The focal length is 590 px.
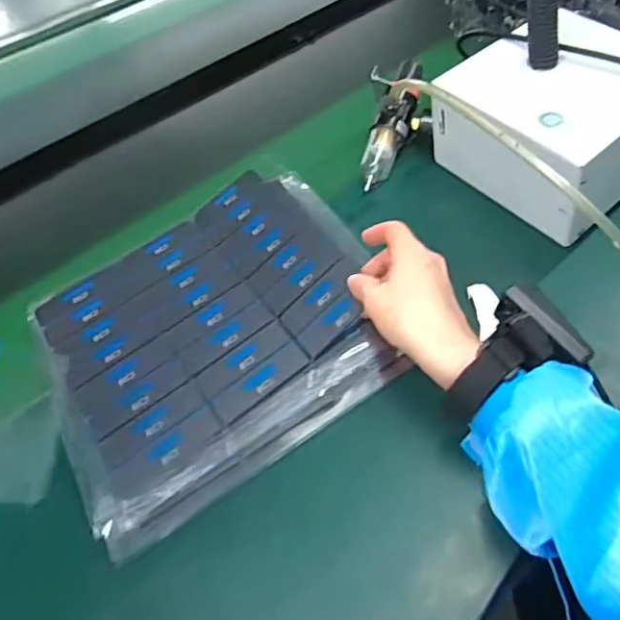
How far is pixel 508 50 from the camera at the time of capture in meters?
0.517

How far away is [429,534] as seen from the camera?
1.479 feet

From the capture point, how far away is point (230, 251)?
0.548 meters

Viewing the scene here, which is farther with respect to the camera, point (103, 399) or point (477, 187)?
point (477, 187)

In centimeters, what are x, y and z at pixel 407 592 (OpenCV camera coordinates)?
(7.1, 19.3, 44.7)

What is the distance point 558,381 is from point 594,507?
0.219ft

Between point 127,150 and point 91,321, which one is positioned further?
point 127,150

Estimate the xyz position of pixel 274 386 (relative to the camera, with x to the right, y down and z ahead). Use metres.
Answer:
(-0.023, 0.054, 0.468)

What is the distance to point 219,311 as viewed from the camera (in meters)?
0.515

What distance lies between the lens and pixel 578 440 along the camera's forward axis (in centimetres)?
31.7

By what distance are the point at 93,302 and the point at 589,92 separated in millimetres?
463

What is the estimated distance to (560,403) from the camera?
32.1cm

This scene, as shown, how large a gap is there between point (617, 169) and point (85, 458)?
472 mm

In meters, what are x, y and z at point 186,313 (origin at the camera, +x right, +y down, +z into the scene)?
(-0.098, 0.000, 0.523)

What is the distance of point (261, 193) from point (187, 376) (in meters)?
0.181

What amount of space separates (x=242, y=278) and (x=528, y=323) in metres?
0.253

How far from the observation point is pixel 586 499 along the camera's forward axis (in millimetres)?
320

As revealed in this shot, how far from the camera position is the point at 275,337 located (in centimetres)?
48.7

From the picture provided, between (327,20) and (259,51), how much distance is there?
0.109 meters

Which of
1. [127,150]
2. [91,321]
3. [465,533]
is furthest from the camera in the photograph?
[127,150]

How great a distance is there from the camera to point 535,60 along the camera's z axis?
49.1 cm

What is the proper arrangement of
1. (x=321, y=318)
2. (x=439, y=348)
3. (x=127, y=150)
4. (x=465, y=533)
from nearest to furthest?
(x=439, y=348)
(x=465, y=533)
(x=321, y=318)
(x=127, y=150)
